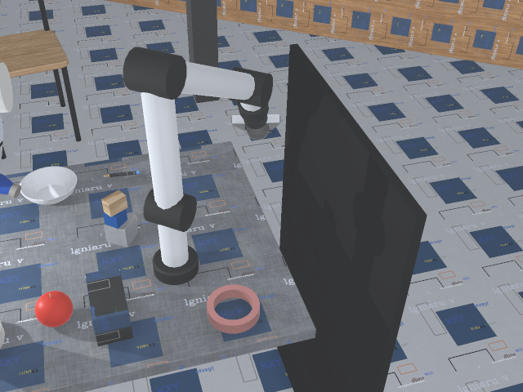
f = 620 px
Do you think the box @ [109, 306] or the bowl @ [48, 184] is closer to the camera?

box

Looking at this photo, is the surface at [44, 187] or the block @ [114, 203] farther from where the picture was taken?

surface at [44, 187]

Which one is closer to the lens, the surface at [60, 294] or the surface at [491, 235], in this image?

surface at [60, 294]

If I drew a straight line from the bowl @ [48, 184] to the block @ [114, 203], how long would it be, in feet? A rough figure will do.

1

